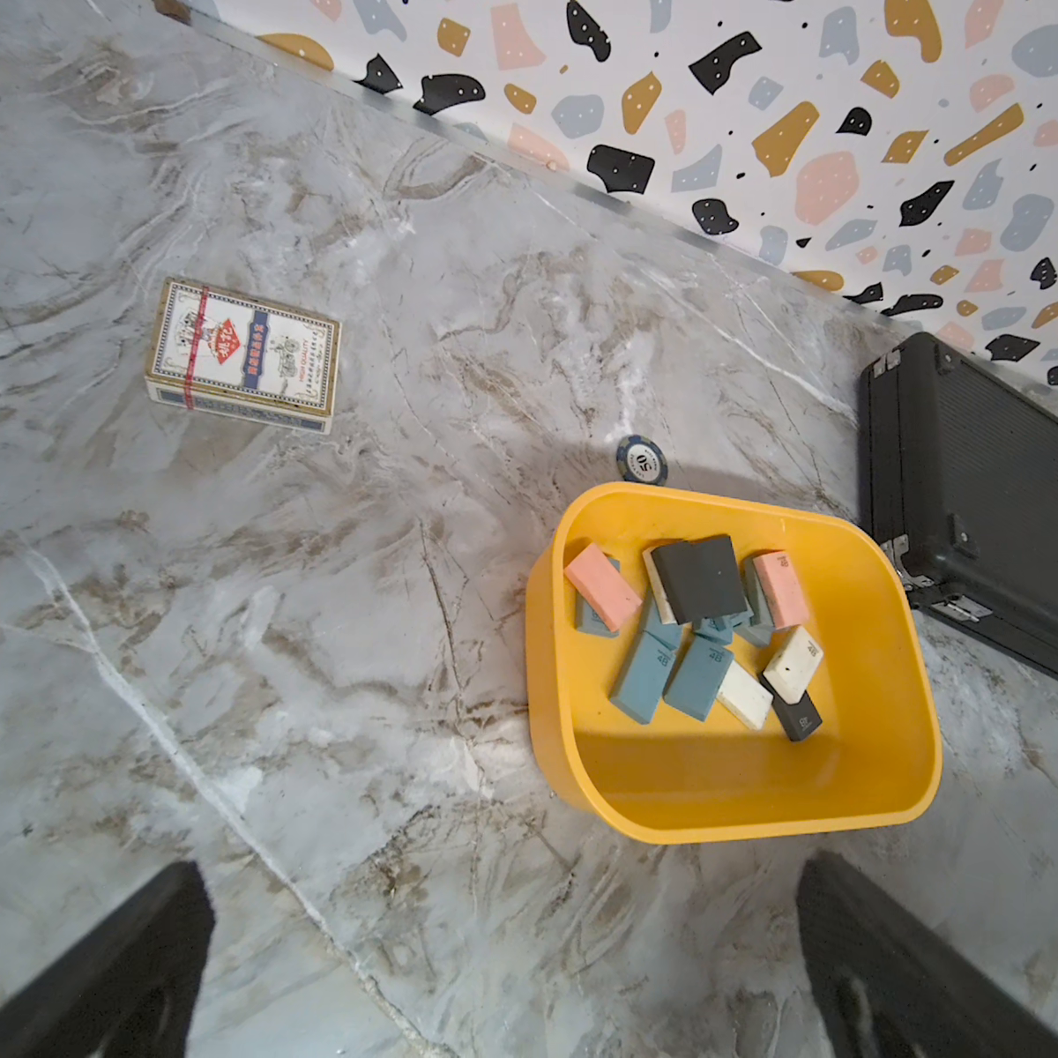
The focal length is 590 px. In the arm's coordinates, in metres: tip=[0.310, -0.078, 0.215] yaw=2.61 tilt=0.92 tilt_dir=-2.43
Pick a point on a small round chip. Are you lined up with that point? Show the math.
Small round chip: pixel (639, 458)
Spot straight below the gripper: (333, 835)
Error right in the image ~ 0.180 m
Error up in the image ~ 0.217 m
Image right, in the arm's axes = (cos(yaw), sin(yaw)) = (cos(2.61), sin(2.61)) = (-0.862, 0.507)
Image up, in the arm's axes = (-sin(yaw), cos(yaw)) = (-0.507, -0.862)
Move = error right * image right + error up * image up = 0.180 * (-0.862, 0.507) + 0.217 * (-0.507, -0.862) = (-0.265, -0.096) m
Goal = tip + move = (0.310, -0.078) + (-0.265, -0.096) = (0.045, -0.174) m
Distance to move = sqrt((-0.265)**2 + (-0.096)**2) = 0.282 m
Lined up (within 0.02 m)? 0.282 >= 0.02, so no
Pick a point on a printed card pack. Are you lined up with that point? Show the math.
Printed card pack: pixel (244, 352)
Spot straight below the gripper: (333, 835)
Error right in the image ~ -0.070 m
Error up in the image ~ 0.215 m
Image right, in the arm's axes = (cos(yaw), sin(yaw)) = (cos(2.61), sin(2.61)) = (-0.862, 0.507)
Image up, in the arm's axes = (-sin(yaw), cos(yaw)) = (-0.507, -0.862)
Move = error right * image right + error up * image up = -0.070 * (-0.862, 0.507) + 0.215 * (-0.507, -0.862) = (-0.049, -0.221) m
Goal = tip + move = (0.310, -0.078) + (-0.049, -0.221) = (0.261, -0.299) m
Distance to move = sqrt((-0.049)**2 + (-0.221)**2) = 0.226 m
Lined up (within 0.02 m)? 0.226 >= 0.02, so no
